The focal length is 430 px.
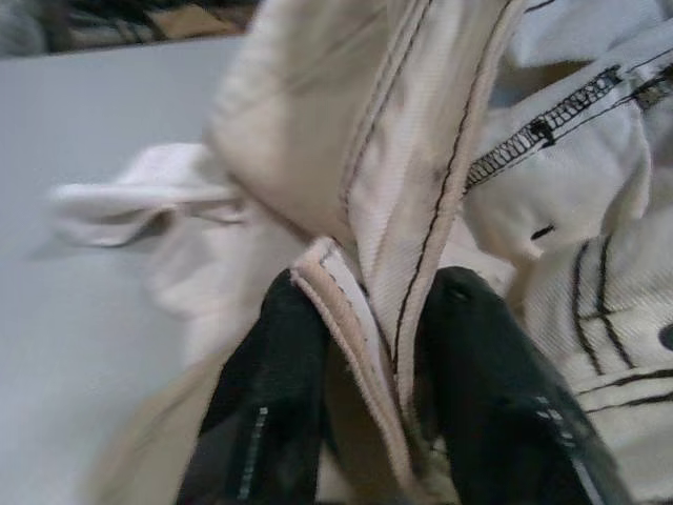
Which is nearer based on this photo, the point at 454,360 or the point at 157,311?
the point at 454,360

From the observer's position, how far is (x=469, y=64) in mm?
81

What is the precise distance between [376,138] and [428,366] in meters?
0.04

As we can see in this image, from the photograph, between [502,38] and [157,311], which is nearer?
[502,38]

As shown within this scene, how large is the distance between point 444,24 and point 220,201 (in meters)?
0.14

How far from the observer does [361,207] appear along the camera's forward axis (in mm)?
82

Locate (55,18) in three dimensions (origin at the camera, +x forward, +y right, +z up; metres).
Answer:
(0.881, -0.596, 0.493)

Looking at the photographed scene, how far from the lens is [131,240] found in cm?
20.7

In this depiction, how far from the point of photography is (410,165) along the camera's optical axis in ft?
0.27

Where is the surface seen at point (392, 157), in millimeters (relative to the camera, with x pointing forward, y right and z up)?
(83, 10, 19)

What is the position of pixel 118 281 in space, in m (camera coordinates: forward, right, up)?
(0.183, -0.096, -0.012)

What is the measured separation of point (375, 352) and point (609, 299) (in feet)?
0.15

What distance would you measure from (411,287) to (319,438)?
2.8cm

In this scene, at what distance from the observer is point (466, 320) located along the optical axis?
0.229 ft

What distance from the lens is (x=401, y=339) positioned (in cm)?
7.3

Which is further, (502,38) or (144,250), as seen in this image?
(144,250)

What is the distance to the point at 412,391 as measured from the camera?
0.238 feet

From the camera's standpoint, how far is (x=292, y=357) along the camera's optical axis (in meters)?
0.06

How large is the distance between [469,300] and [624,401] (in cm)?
3.5

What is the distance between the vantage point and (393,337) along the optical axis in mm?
73

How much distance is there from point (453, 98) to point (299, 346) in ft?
0.18
